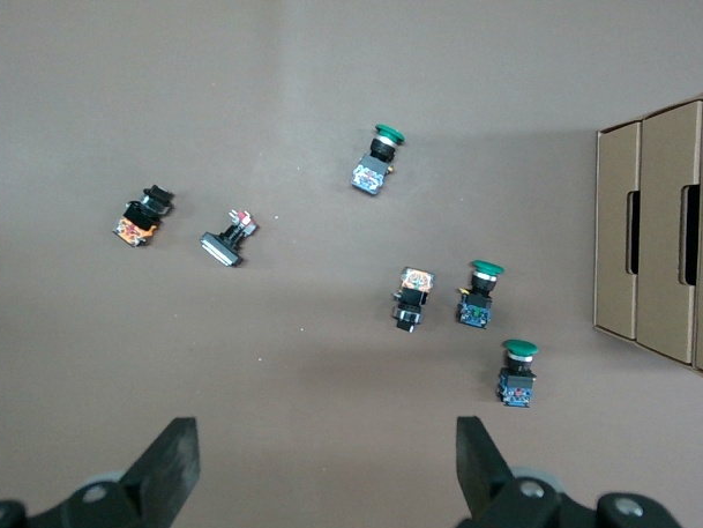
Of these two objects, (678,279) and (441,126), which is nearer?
(678,279)

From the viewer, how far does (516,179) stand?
551 mm

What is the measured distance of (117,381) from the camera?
583mm

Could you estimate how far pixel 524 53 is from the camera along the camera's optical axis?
537 millimetres

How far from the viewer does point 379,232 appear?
0.560m

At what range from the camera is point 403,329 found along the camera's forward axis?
1.841ft

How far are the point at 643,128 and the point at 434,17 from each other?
0.267 m

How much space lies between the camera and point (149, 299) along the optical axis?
572 millimetres

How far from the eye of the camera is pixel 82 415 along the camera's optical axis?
1.928 ft

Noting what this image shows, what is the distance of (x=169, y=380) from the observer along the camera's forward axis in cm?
58.2

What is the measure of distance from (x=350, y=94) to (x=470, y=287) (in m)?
0.281

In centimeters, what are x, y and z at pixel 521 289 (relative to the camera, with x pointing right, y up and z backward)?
(21.5, -3.2, -56.3)

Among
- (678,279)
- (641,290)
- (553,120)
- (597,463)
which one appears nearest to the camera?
(678,279)

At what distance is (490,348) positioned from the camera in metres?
0.571

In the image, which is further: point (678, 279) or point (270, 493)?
point (270, 493)

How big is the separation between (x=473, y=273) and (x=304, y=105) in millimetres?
292

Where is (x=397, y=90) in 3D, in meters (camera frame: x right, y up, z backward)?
(0.056, 0.210, -0.544)

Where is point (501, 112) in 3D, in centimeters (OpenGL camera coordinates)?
(18.3, 18.5, -54.4)

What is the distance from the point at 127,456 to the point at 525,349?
53.9 centimetres

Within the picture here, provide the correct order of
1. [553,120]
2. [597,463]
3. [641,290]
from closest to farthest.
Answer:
1. [641,290]
2. [553,120]
3. [597,463]

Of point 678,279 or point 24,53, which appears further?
point 24,53

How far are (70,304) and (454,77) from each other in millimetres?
561

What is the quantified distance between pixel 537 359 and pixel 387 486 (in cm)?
26.0
